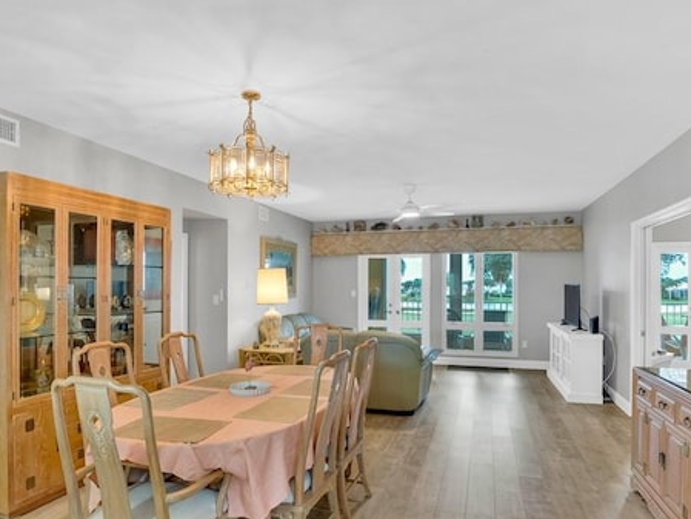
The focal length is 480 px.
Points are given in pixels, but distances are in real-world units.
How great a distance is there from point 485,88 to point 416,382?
3.03 m

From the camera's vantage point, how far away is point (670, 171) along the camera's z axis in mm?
4008

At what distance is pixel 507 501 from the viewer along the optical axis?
299 centimetres

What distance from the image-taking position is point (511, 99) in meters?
3.09

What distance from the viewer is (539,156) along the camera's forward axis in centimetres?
441

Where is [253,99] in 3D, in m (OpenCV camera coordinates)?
(-0.57, -0.97, 3.02)

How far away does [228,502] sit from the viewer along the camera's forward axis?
200cm

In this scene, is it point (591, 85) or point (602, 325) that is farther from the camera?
point (602, 325)

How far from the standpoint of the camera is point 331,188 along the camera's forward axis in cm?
578

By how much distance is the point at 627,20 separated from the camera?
219 centimetres

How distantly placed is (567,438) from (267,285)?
10.7 feet

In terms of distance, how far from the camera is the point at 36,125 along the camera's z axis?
346 cm

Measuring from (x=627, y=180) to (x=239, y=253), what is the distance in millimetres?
4526

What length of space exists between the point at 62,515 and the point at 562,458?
11.6ft

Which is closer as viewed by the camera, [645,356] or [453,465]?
[453,465]

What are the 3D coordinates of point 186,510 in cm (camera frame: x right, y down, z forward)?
(-64, 102, 190)

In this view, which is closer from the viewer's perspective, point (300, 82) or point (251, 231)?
point (300, 82)

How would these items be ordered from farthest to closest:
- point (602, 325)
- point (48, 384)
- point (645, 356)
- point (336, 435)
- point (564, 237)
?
point (564, 237) > point (602, 325) > point (645, 356) > point (48, 384) > point (336, 435)

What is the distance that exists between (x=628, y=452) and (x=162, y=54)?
4372 mm

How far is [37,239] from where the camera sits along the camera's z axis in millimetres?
3071

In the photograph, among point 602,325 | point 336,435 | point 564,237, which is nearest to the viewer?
point 336,435

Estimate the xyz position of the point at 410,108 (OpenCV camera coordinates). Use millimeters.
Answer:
(424, -986, 3250)

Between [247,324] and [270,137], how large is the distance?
10.4 ft
